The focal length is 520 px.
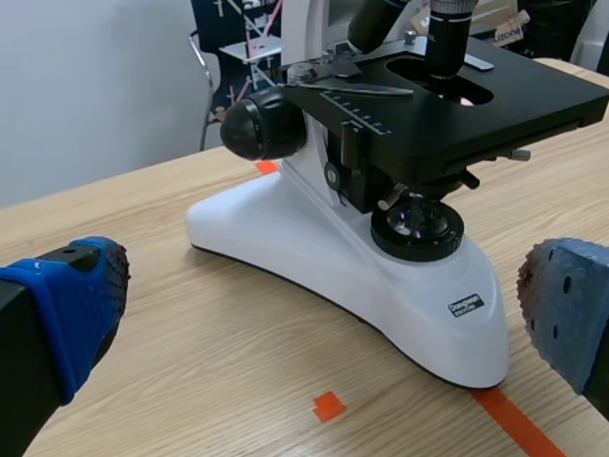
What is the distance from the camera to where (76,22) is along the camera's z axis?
1.26 metres

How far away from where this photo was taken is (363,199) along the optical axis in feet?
1.24

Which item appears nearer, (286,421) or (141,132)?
(286,421)

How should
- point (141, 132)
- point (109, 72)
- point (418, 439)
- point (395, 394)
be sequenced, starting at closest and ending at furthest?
point (418, 439) < point (395, 394) < point (109, 72) < point (141, 132)

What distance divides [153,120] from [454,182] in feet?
4.41

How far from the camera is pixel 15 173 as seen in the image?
129.7cm

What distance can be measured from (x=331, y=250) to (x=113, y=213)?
267 millimetres

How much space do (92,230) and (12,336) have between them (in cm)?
46.0

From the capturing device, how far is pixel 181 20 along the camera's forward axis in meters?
1.46

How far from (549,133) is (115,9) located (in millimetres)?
1303

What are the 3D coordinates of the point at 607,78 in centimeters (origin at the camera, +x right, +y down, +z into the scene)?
(43.4, -21.4, 76.9)

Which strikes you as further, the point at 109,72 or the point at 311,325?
the point at 109,72

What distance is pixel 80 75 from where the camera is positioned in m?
1.31

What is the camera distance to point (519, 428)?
12.81 inches

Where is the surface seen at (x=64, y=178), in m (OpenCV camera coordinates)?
(-0.651, -0.137, 1.378)

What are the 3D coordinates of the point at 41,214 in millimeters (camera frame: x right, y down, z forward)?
(-279, -15, 534)

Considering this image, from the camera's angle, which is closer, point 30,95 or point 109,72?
point 30,95

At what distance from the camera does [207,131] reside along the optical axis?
1.48m

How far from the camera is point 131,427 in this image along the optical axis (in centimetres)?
32.9

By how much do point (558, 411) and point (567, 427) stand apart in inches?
0.45

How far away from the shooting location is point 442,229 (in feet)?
1.16

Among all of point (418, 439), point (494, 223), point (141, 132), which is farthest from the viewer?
point (141, 132)

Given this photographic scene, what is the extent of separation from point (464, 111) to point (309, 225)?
0.534 ft
